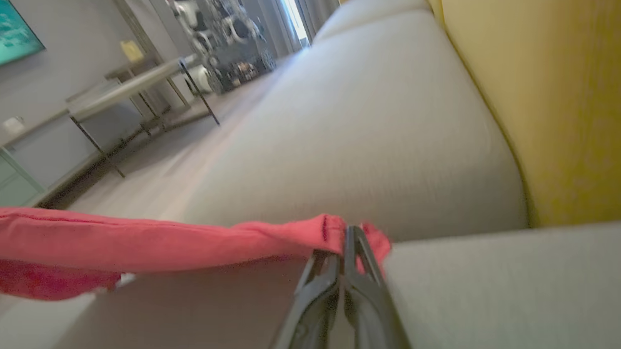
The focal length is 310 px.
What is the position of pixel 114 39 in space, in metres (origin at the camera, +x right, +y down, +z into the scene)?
(-1.709, -1.174, 2.950)

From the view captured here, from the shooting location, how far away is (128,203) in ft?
5.58

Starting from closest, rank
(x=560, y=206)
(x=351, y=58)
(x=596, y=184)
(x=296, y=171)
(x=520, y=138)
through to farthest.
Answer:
(x=596, y=184)
(x=560, y=206)
(x=520, y=138)
(x=296, y=171)
(x=351, y=58)

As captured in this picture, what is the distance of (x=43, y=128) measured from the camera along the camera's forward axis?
2073 mm

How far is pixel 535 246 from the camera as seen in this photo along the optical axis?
0.21 metres

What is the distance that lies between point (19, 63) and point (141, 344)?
9.180ft

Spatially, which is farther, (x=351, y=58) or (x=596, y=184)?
(x=351, y=58)

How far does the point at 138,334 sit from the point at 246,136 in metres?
0.47

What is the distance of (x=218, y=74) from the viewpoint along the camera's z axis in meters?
3.14

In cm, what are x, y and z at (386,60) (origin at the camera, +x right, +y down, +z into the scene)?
(18.3, -27.3, 76.3)

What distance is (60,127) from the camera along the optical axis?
2.17m

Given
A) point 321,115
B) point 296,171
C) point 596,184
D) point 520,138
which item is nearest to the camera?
point 596,184

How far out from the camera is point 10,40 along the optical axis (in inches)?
86.09

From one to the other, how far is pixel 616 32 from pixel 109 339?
50.5cm

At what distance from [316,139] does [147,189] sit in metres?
1.54

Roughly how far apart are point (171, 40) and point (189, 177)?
2517mm

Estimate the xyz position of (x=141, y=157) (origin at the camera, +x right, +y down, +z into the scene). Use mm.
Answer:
(-1226, -118, 2369)

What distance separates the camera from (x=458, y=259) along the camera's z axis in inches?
9.12

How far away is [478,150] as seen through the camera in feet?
1.29

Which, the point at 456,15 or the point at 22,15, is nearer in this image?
the point at 456,15

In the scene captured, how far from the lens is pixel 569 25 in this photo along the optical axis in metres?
0.25

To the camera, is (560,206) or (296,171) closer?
(560,206)

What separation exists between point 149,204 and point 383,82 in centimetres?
137.7
